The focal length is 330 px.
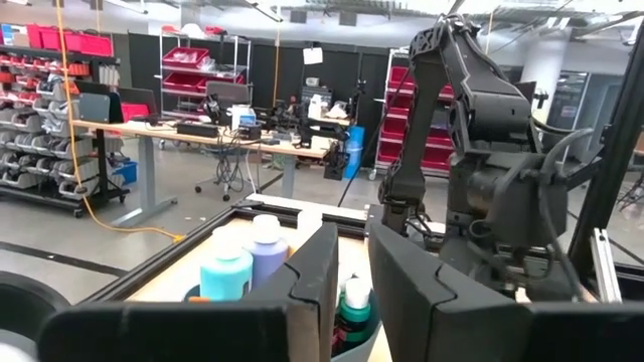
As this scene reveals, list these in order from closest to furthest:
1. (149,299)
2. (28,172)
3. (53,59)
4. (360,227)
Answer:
(149,299)
(360,227)
(53,59)
(28,172)

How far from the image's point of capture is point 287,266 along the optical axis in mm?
74

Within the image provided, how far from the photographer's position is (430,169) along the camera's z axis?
14.044 feet

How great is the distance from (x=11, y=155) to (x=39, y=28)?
3.421ft

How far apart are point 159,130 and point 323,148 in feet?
3.70

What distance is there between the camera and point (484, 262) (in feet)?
0.99

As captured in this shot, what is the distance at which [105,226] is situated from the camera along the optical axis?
2.42m

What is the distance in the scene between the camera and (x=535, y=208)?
10.31 inches

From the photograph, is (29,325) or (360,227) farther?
(360,227)

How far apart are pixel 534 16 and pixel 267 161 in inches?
157.74

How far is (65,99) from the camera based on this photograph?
2.24 metres

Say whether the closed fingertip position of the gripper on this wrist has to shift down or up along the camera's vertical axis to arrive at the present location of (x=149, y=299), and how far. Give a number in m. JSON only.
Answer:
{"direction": "down", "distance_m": 0.143}

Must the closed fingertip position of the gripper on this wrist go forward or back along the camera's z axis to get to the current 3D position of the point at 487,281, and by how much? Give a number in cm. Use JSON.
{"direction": "forward", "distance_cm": 18.4}

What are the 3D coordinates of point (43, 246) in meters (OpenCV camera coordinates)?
(-1.825, 0.409, 2.094)

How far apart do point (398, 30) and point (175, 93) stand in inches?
128.30

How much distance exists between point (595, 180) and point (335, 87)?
4.00m

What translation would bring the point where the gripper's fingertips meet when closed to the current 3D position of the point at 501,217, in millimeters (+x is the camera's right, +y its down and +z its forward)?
(134, 8, 154)

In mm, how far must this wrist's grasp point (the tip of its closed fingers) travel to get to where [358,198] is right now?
3450

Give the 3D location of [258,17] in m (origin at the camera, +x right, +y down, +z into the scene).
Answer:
(-0.947, -2.368, 4.609)

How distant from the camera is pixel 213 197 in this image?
3.27 meters

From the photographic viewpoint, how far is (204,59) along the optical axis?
4.51 meters

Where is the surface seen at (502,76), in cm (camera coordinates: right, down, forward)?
(20.5, -12.3, 37.2)

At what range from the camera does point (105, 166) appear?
2.65m

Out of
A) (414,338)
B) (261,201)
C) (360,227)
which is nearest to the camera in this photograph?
(414,338)

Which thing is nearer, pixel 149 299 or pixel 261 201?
pixel 149 299

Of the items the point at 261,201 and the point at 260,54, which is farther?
the point at 260,54

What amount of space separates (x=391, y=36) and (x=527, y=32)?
6.128 ft
